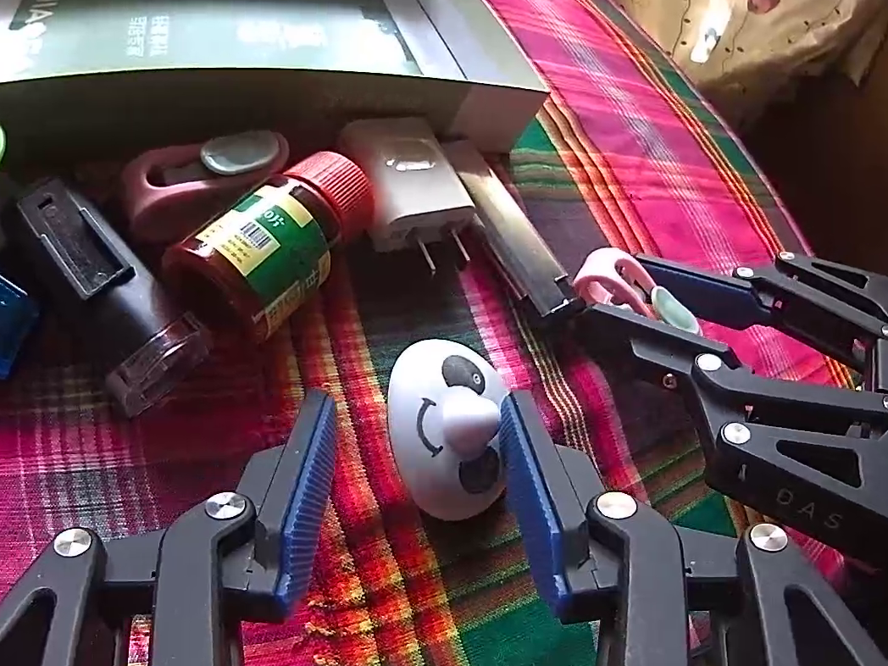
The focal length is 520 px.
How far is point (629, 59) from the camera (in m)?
0.34
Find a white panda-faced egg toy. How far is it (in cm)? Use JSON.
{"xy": [446, 393], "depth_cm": 12.0}
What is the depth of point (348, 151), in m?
0.16
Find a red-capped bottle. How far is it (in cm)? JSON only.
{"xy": [248, 267], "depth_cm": 10.8}
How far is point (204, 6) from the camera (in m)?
0.20
